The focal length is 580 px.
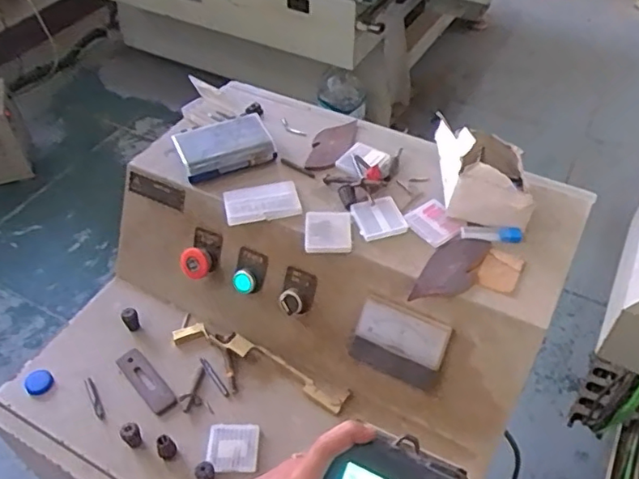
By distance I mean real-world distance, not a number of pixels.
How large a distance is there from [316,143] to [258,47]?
171.8 cm

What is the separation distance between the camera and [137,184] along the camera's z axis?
30.23 inches

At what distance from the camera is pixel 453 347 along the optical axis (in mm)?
622

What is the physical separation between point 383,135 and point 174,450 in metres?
0.475

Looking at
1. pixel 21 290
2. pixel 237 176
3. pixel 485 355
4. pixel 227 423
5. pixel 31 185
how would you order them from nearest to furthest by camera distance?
pixel 485 355 → pixel 227 423 → pixel 237 176 → pixel 21 290 → pixel 31 185

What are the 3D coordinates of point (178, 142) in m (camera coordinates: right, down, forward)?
(-0.183, -0.127, 0.757)

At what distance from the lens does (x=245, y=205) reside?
2.279 feet

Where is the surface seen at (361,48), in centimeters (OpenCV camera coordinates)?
(15.4, -69.5, 212.6)

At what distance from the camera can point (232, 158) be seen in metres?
0.744

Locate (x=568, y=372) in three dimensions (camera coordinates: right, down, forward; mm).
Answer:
(745, 399, 1749)

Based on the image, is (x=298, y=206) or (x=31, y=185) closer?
(x=298, y=206)

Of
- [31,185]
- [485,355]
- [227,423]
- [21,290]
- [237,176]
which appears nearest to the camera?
[485,355]

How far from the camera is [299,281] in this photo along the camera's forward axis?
0.693 metres

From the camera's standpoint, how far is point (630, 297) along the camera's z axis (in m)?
0.979

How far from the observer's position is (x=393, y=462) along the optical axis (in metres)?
0.438

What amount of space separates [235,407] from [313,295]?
6.35 inches

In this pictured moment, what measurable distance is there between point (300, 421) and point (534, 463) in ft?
3.889

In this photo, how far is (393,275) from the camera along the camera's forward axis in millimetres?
641

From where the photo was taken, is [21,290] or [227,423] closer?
[227,423]

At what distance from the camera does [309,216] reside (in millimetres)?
685

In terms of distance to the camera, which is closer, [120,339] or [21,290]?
[120,339]

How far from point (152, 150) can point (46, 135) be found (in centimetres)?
215.9

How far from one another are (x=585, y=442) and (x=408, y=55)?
1.851m
